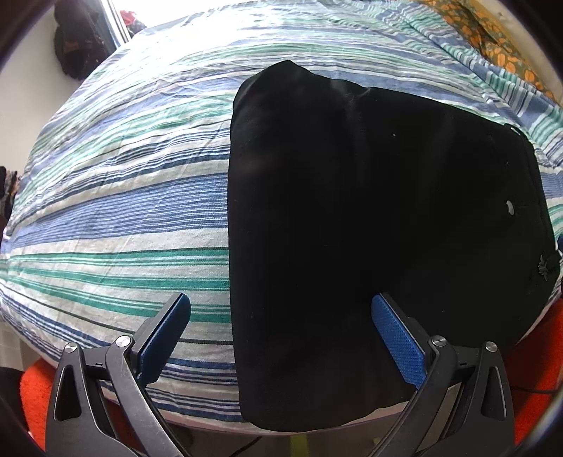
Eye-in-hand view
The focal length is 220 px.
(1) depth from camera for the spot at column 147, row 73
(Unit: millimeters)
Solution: Roughly 306 millimeters
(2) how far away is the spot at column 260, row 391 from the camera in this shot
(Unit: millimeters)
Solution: Roughly 87 millimeters
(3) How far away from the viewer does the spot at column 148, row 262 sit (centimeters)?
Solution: Roughly 13.4 centimeters
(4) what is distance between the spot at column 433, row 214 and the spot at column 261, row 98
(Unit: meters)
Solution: Roughly 0.128 meters
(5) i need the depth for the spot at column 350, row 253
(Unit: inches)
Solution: Roughly 4.2 inches
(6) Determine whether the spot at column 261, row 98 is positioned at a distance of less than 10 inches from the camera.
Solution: Yep
